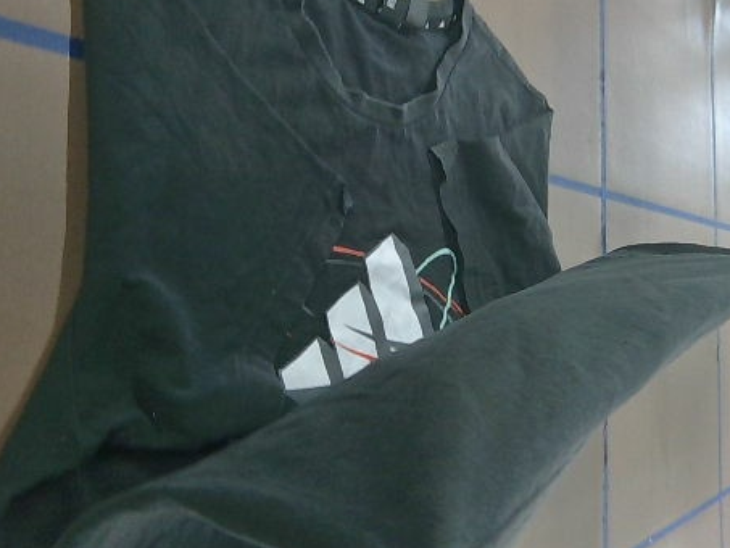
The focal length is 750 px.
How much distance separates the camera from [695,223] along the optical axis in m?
1.047

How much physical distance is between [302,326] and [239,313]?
53mm

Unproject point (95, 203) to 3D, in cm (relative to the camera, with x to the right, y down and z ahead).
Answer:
(-12.6, -3.3, 35.4)

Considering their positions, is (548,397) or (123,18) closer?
(548,397)

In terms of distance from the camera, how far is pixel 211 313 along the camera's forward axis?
404mm

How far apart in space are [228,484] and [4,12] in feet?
0.810

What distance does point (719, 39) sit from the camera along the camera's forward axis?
115.7 centimetres

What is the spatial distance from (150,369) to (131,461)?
4.5 cm

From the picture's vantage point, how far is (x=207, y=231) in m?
0.403

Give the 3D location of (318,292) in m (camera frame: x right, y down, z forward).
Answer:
(-0.029, 0.011, 0.471)

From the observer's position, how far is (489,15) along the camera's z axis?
25.03 inches

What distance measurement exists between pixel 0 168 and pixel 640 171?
0.752 metres

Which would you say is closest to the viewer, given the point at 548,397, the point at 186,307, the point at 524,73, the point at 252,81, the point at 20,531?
the point at 548,397

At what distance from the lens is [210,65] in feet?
1.322

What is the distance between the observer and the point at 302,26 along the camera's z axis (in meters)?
0.457

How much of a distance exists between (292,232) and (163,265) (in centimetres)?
9.5

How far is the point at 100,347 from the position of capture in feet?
1.157

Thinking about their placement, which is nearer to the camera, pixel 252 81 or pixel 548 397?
pixel 548 397

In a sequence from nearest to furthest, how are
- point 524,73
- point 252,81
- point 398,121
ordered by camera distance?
point 252,81 → point 398,121 → point 524,73

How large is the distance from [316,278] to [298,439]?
26.8cm

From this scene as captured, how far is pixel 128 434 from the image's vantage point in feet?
1.198

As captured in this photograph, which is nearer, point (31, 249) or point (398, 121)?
point (31, 249)

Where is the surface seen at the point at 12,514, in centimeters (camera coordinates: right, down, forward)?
(-14.9, 10.2, 32.5)
